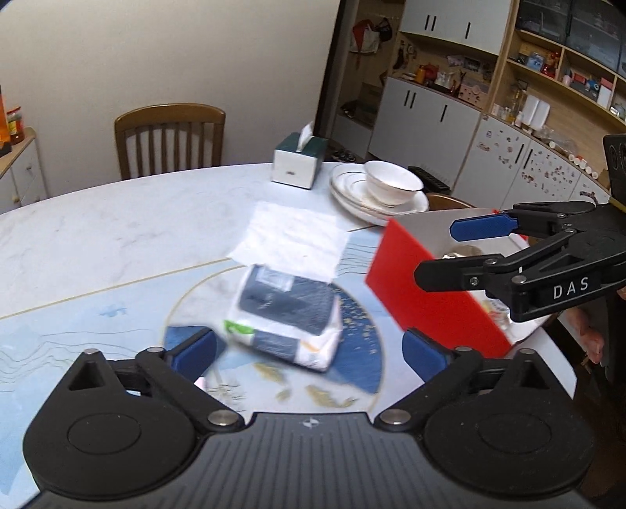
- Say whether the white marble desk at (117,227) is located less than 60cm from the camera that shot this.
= yes
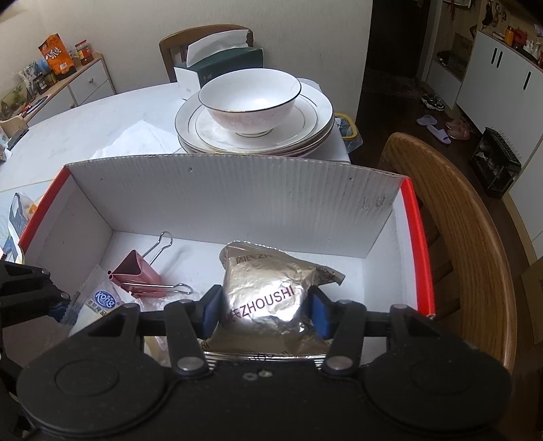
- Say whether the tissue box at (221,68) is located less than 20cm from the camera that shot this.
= no
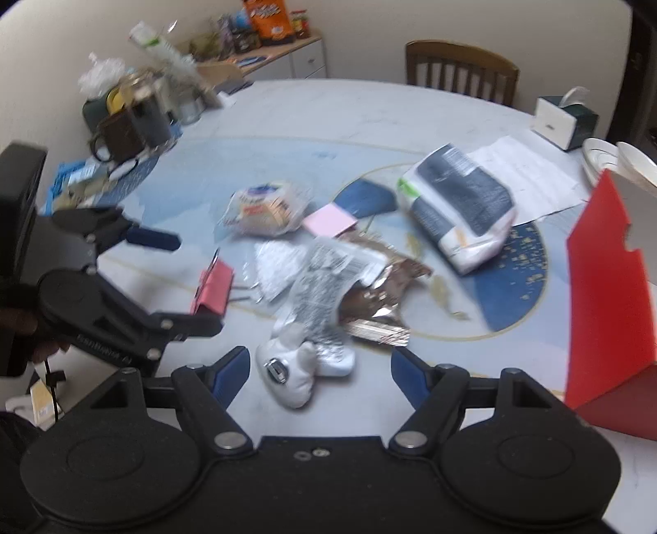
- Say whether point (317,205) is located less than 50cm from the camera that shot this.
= yes
